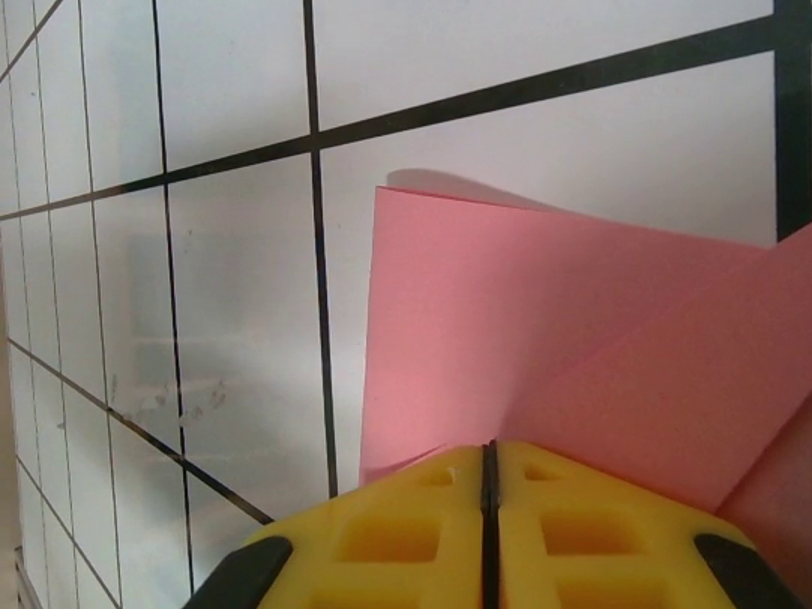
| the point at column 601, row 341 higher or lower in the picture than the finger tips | Higher. |
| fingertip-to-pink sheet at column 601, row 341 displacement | 1 cm right, 3 cm up, 0 cm back. |
